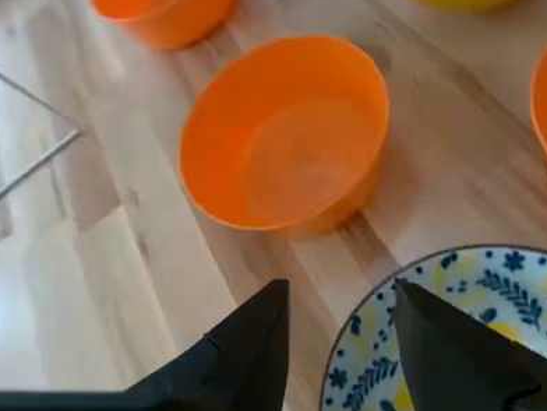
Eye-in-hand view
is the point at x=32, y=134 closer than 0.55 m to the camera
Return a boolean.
true
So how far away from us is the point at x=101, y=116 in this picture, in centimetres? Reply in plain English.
From the viewpoint of this photo, the point at x=101, y=116 is 38.6 cm away.
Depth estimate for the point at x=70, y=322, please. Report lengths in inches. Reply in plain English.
The range from the camera to the point at x=70, y=322 is 12.3 in.
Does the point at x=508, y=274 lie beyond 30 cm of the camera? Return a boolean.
false
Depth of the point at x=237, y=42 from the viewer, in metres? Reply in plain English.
The point at x=237, y=42 has a depth from the camera of 0.357 m.
